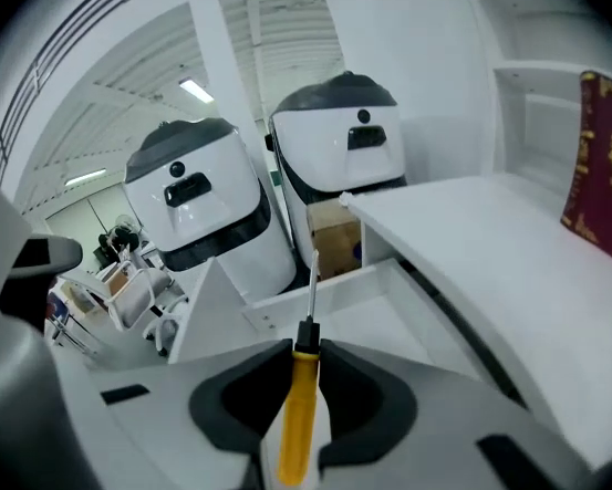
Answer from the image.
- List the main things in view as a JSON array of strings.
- ["screwdriver", "gripper", "open white drawer", "two white machines with dark tops", "cardboard box", "white shelves", "dark red patterned object", "chairs", "fan", "ceiling lights"]
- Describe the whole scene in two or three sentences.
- A gripper holds a tool upright over an open white drawer in a bright indoor space. Two large white machines with dark tops stand behind the drawer, with a white surface and shelves to the right. Chairs and other items can be seen in the background on the left.
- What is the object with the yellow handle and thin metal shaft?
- A screwdriver
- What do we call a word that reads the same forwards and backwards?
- It is called a palindrome.
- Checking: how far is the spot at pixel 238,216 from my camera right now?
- Estimated at 0.629m.
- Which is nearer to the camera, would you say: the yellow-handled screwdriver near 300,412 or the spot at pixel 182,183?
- The yellow-handled screwdriver near 300,412, by the look of it.
